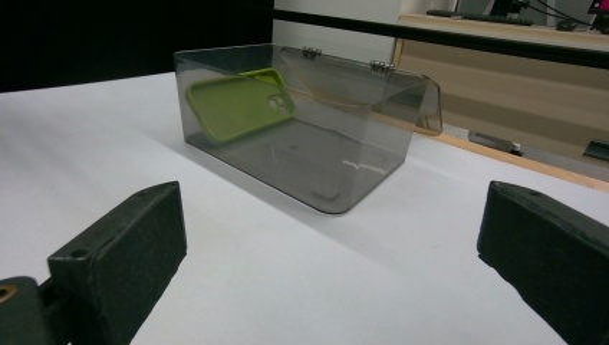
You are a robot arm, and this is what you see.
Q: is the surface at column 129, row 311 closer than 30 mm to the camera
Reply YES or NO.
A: NO
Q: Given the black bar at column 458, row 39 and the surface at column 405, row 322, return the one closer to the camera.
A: surface at column 405, row 322
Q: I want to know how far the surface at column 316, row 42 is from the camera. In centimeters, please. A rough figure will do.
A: 164
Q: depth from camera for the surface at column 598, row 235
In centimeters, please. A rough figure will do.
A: 6
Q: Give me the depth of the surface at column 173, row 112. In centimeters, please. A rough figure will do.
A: 45
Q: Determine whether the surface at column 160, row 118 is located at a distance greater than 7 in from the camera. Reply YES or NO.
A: YES
